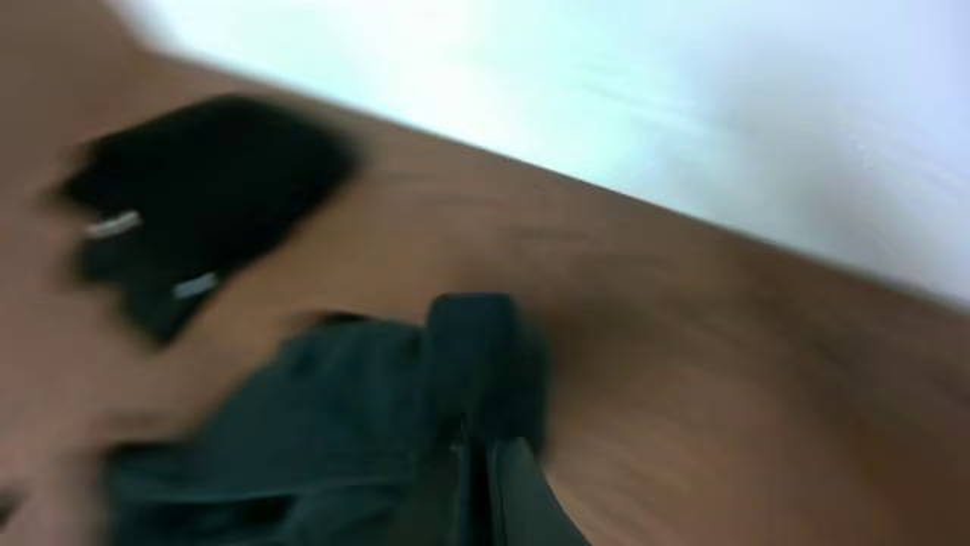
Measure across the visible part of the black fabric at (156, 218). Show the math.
Actual size ≈ 33.4 cm
Edge pixels: (87, 280), (281, 107)
Size in pixels = sqrt((281 - 87)^2 + (280 - 107)^2) = 260 px
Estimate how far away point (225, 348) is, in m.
0.55
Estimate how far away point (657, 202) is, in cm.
55.3
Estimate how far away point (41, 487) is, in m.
0.51
